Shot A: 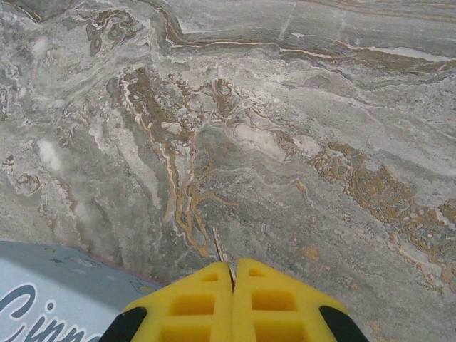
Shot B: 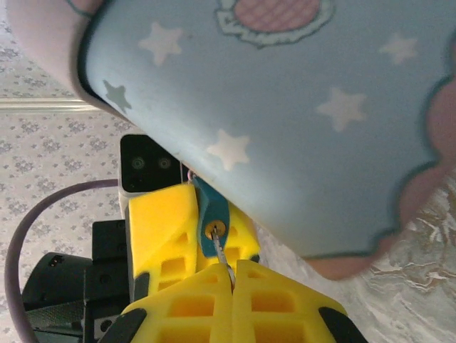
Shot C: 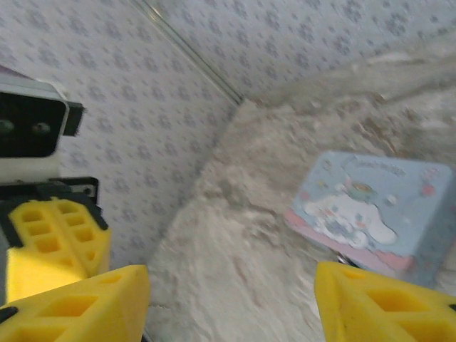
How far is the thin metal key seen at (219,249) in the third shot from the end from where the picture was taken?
16.6 centimetres.
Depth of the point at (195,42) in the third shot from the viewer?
86.6 centimetres.
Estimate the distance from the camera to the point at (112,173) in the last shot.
77.5 centimetres.
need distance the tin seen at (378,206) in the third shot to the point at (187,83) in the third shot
74.0 centimetres.
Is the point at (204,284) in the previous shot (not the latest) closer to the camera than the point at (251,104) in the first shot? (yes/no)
Yes.
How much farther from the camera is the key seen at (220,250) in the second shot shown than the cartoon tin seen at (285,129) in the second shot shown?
5.9 centimetres.
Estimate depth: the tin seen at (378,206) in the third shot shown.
31.0 centimetres.
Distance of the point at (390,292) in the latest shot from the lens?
7.1 centimetres.
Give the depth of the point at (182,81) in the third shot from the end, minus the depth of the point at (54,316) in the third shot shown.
14.0 centimetres.
